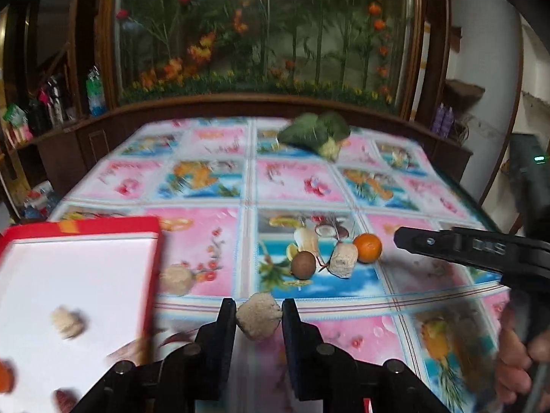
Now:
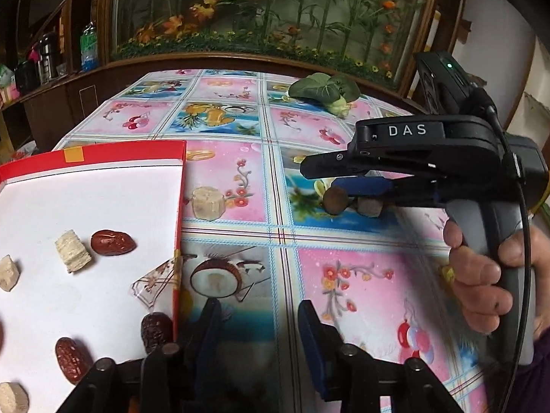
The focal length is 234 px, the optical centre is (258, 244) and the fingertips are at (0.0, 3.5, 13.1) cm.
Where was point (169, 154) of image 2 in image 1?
[146, 230]
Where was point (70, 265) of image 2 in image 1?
[63, 334]
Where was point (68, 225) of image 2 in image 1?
[62, 295]
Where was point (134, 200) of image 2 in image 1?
[117, 274]
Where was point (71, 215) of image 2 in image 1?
[66, 284]
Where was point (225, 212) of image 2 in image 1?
[193, 287]
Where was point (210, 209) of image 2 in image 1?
[177, 287]
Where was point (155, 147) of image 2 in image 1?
[135, 223]
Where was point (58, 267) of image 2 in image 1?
[54, 334]
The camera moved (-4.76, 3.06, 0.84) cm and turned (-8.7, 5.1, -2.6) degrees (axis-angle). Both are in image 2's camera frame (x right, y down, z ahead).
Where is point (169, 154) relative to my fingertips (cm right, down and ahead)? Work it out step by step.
Same point in image 1: (146, 230)
Lens distortion: large, but it mostly cancels out here
With the camera's turn undone = (146, 230) rotated by (8.7, -5.1, 2.6) degrees = (118, 186)
Shift in x = 118 - 169 = -51 px
Pixels from centre = 118 - 258 = -140 px
Depth = (focal length · move right - pixels from centre · move ahead) / shift = (234 · (-4.76) - (-140) · 0.84) / (-51) = (-1113.84 - (-117.6)) / (-51) = -996.24 / (-51) = 19.5 cm
Right of the camera ≈ -8.3 cm
Down from the camera ≈ -8.4 cm
From the fingertips = (right, down, depth) - fingertips = (-8.3, -8.4, 19.5) - (0.0, 3.5, 13.1) = (-8.3, -11.9, 6.4) cm
Between the fingers? no
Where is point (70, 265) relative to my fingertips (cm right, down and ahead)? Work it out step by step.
Same point in image 1: (63, 334)
Lens distortion: too large to triangulate
Depth by eye ≈ 11.1 cm
Right of the camera ≈ -11.8 cm
Down from the camera ≈ 1.3 cm
From the fingertips = (right, down, depth) - fingertips = (-11.8, 1.3, 11.1) - (0.0, 3.5, 13.1) = (-11.8, -2.2, -2.0) cm
Between the fingers? no
